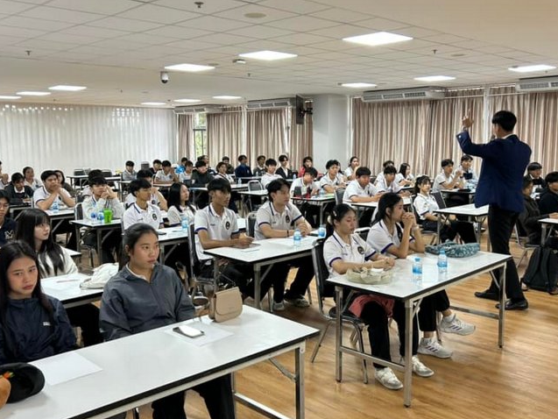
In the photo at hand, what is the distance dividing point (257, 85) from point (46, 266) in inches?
294

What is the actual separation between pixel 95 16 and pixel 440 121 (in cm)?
860

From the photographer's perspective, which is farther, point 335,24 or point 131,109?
point 131,109

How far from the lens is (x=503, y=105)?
10.7m

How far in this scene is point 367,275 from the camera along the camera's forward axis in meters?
3.38

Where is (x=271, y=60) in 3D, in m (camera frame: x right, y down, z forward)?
(-0.11, -2.06, 7.45)

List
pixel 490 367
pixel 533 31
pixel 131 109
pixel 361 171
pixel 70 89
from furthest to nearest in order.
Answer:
pixel 131 109
pixel 70 89
pixel 361 171
pixel 533 31
pixel 490 367

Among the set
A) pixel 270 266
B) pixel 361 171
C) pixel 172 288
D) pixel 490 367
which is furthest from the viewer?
pixel 361 171

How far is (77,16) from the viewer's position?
4735 millimetres

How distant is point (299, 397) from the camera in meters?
2.61

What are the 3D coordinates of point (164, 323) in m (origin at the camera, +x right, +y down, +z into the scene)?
(-0.60, 0.59, 2.86)

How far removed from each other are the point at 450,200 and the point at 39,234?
686 centimetres

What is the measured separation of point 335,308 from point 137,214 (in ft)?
8.78

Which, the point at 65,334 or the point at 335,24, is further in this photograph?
the point at 335,24

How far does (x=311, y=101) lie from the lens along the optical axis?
43.5 feet

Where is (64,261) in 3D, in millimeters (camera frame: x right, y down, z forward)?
(-1538, 373, 3961)

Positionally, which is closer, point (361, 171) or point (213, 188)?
point (213, 188)

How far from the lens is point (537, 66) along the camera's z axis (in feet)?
26.5

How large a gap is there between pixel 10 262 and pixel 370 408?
2.17m

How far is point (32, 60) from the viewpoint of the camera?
738 cm

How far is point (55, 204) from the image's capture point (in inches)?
294

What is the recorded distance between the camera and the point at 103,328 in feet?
8.94

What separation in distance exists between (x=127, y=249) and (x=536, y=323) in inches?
147
